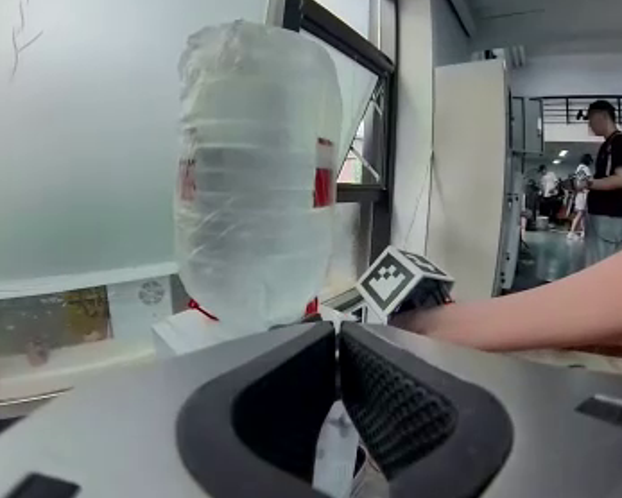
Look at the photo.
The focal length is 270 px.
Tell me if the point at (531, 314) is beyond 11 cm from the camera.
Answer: yep
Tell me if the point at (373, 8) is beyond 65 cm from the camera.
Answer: yep
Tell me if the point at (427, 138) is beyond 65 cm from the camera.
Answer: yep
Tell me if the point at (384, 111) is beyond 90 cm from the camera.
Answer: yep
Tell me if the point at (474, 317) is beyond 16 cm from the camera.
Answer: yep
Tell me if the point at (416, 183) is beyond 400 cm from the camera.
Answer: nope
